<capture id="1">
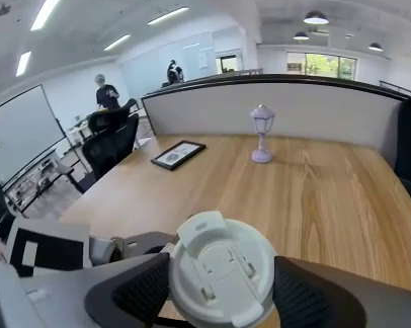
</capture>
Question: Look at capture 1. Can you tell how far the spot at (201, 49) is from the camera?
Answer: ~4438 millimeters

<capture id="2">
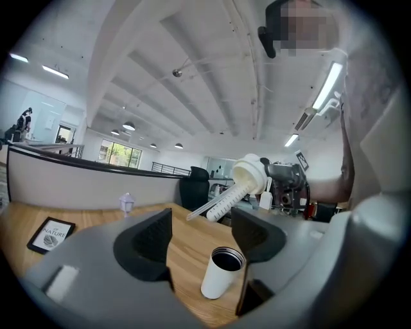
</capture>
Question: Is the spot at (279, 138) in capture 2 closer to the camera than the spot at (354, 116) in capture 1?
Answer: no

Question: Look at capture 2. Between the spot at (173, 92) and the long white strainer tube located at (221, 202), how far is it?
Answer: ~4069 millimeters

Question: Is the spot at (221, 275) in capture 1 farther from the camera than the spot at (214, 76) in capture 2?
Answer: no

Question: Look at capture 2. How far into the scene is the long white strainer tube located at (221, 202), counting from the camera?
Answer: ~167 millimeters

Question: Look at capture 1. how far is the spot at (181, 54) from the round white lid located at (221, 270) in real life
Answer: ~5924 millimeters

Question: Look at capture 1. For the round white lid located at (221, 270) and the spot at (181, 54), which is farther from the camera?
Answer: the spot at (181, 54)

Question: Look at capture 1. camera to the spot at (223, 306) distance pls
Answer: ~64 millimeters

